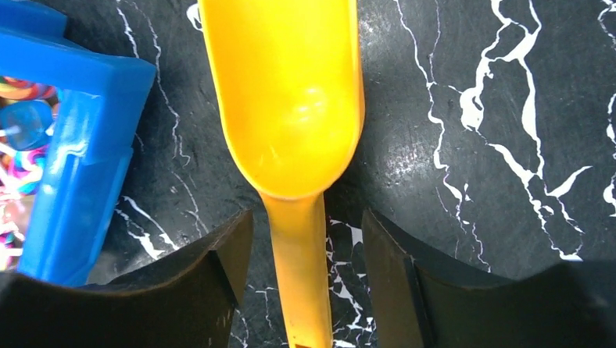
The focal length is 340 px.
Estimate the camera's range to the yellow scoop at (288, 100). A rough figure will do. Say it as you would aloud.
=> thirteen centimetres
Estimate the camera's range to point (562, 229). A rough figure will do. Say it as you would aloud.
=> eighteen centimetres
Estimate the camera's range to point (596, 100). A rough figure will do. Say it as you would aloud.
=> sixteen centimetres
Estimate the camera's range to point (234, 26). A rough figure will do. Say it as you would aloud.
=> twelve centimetres
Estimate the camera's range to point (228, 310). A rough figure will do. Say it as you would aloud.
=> eleven centimetres
